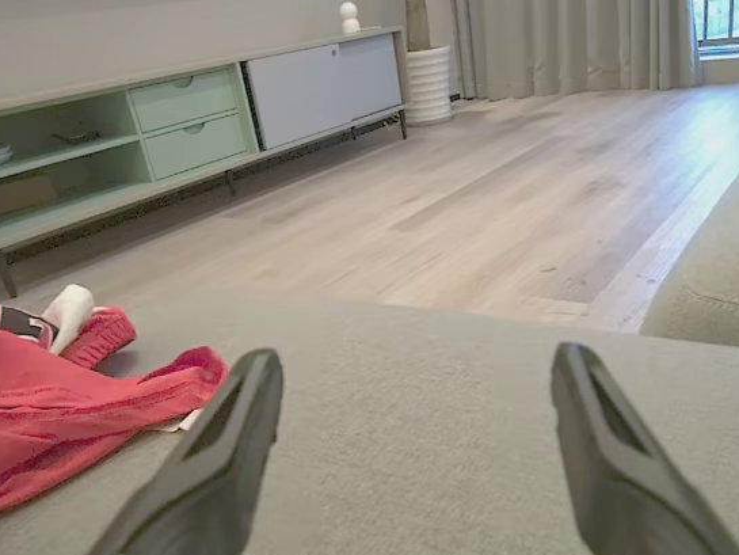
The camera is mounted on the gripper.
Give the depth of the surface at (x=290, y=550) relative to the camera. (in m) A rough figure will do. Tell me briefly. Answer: 0.3 m.
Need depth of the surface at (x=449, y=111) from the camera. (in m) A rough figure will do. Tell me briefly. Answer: Somewhere near 3.5 m.
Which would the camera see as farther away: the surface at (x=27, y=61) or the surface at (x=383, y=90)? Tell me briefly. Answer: The surface at (x=383, y=90).
